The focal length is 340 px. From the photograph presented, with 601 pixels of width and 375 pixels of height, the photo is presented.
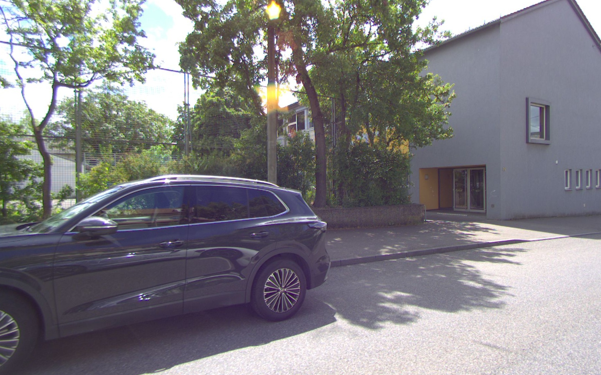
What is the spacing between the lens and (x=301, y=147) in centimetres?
1172

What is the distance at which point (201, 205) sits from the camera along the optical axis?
13.5 ft

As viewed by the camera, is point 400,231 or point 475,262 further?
point 400,231

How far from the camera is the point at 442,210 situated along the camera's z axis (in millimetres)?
20732

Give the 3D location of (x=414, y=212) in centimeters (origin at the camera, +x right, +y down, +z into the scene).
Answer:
(478, 103, 1429)

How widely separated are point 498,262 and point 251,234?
6089mm

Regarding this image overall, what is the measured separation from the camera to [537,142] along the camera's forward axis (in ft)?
64.7

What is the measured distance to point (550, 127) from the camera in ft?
67.6

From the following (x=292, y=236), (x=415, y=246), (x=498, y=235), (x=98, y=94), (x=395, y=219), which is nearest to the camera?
(x=292, y=236)

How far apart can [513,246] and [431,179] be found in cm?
1353

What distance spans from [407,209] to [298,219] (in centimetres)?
1079

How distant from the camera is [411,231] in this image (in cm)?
1155

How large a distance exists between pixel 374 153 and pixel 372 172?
994 millimetres

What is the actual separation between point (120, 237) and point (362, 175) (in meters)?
11.4

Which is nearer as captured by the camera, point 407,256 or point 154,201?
point 154,201

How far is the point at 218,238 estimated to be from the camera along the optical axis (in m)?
3.53

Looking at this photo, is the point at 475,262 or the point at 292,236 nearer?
the point at 292,236

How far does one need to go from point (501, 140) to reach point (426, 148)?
4.28m

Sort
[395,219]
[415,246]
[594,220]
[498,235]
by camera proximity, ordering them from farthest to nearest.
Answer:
[594,220], [395,219], [498,235], [415,246]

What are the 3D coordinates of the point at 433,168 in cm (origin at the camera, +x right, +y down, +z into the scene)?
(882, -119, 2264)

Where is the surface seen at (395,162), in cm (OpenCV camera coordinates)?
(380, -98, 1371)

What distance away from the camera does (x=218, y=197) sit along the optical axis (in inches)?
199

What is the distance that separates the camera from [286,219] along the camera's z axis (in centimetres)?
404
